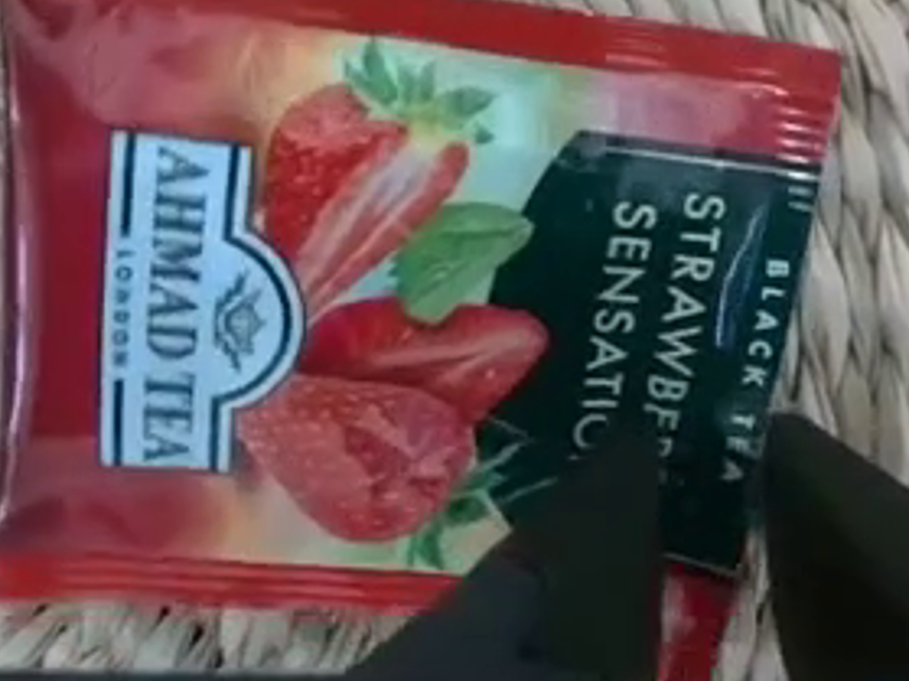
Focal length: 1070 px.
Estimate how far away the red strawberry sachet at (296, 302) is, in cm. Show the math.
True span ≈ 6.5 cm
Edge pixels: (7, 266), (776, 364)
Span in pixels = sqrt((776 - 7)^2 + (364 - 266)^2) = 775 px
Distance = focal length * true span / span in pixels = 1070 * 6.5 / 775 = 9.0 cm
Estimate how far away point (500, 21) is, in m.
0.085
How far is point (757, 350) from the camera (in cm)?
9.0
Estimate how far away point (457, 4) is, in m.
0.085
